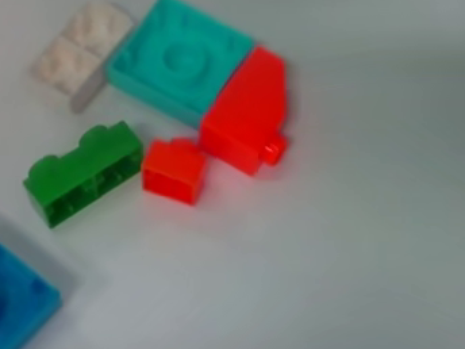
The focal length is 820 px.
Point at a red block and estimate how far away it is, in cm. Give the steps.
Position in the image: (241, 127)
Endpoints: (228, 162), (284, 65)
Span in the image = √((284 − 228)² + (162 − 65)²) = 112 px
Physical span ≈ 3.3 cm
Distance = focal length × physical span ÷ span in the image = 820 × 3.3 ÷ 112 = 24.2 cm
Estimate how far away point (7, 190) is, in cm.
22.6
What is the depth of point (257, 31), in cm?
26.0
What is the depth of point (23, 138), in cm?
23.3
